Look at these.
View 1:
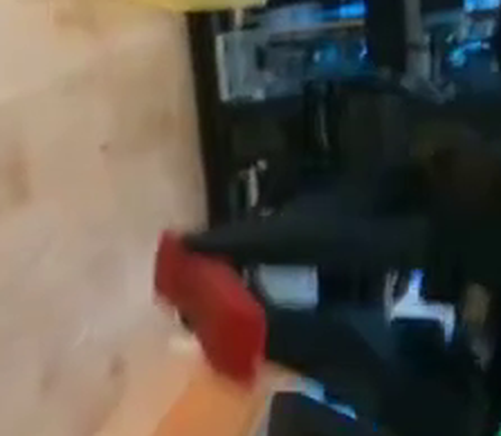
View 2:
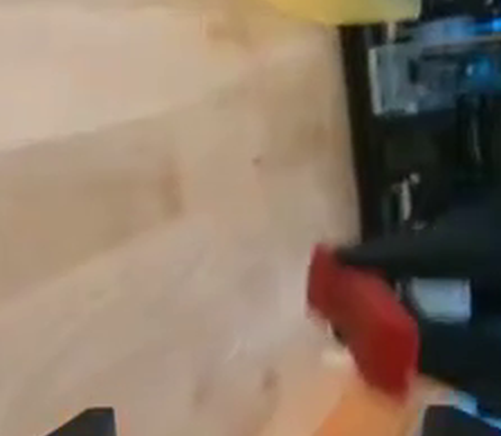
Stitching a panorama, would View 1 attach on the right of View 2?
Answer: yes
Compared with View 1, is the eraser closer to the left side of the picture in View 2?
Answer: no
